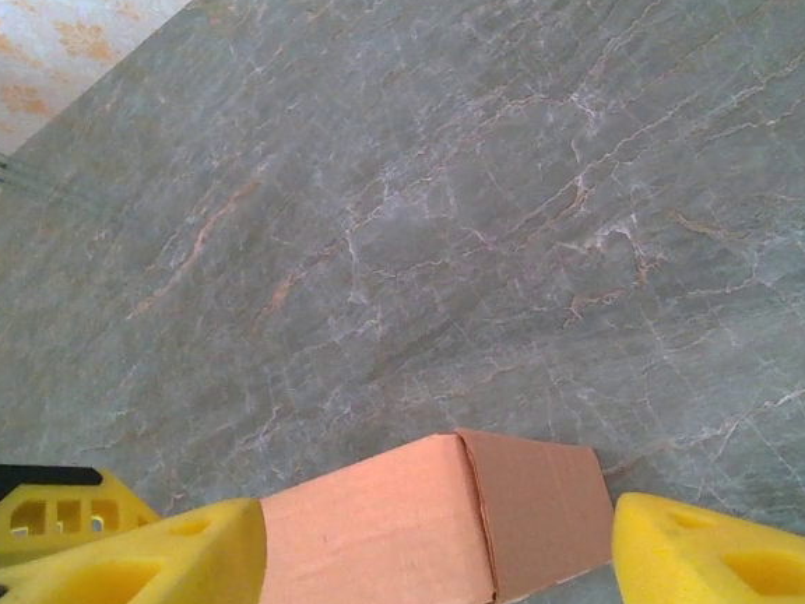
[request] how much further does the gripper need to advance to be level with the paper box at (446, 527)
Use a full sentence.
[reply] The approach-axis offset between the TCP and the paper box at (446, 527) is 2.2cm.
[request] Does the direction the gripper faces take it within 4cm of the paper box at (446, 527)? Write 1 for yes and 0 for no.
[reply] 1
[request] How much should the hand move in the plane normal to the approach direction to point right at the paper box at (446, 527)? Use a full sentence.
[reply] The sideways and vertical offset from the gripper's axis to the paper box at (446, 527) is 0.2cm to the right and 2.5cm down.
